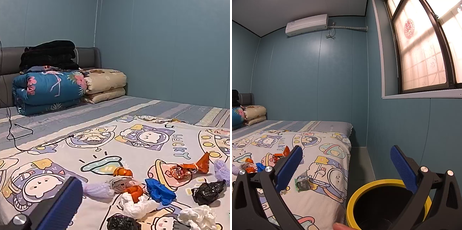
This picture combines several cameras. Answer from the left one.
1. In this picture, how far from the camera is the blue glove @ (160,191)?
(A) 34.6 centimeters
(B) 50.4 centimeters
B
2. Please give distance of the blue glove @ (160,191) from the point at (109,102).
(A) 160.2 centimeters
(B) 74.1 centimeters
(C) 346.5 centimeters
A
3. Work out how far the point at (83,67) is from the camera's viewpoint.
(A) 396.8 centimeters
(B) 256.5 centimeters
B
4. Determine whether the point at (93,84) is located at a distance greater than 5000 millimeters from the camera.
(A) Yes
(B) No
B
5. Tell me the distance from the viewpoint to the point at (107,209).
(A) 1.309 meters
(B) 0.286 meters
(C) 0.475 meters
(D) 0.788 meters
C
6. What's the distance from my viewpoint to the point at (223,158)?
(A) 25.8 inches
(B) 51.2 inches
A
